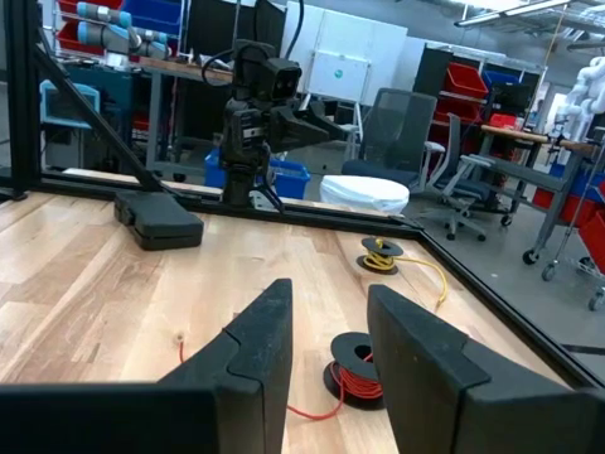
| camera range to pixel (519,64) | 4.65m |
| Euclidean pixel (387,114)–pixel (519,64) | 2.56m |
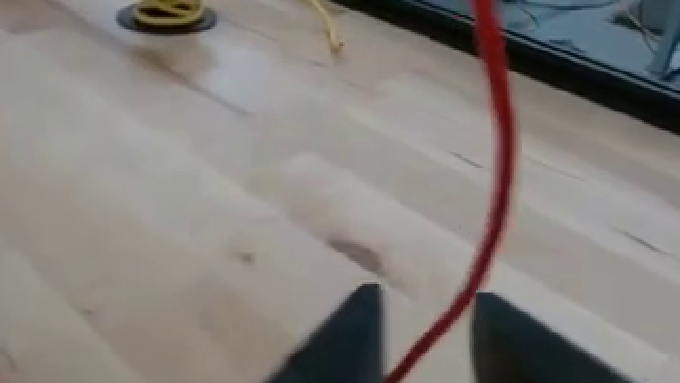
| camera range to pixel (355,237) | 0.25m |
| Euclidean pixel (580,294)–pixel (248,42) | 0.28m |
